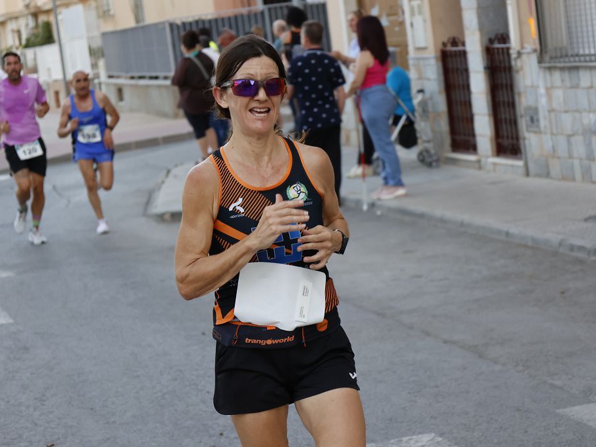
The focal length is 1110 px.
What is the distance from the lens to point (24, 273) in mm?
10423

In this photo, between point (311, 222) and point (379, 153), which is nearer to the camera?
point (311, 222)

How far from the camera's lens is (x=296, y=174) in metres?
3.54

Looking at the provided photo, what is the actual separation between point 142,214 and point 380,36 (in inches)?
150

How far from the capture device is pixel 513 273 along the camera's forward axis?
28.2ft

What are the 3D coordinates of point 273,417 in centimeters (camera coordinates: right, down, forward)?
(-8, 61, 350)

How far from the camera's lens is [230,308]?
3.54 meters

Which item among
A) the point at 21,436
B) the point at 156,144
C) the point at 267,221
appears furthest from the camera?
the point at 156,144

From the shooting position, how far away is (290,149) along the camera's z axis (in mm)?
3611

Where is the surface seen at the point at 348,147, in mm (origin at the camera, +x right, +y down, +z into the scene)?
(831, -1252, 18277)

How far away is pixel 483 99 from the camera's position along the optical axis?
13.9 meters

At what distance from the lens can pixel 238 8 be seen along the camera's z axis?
29608mm

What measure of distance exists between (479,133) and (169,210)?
4.09 metres

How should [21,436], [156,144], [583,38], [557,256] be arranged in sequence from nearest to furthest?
1. [21,436]
2. [557,256]
3. [583,38]
4. [156,144]

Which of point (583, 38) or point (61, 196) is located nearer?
point (583, 38)

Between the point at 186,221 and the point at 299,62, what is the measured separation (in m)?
8.37

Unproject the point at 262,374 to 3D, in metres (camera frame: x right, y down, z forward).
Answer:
(-0.11, 0.47, 3.49)

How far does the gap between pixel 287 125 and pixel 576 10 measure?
34.4 ft

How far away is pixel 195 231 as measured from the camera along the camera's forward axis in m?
3.46

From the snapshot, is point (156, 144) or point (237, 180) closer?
point (237, 180)

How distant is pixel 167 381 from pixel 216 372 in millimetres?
2887

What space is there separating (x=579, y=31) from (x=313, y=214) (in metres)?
9.36

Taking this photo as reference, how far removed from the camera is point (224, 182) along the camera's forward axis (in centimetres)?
349
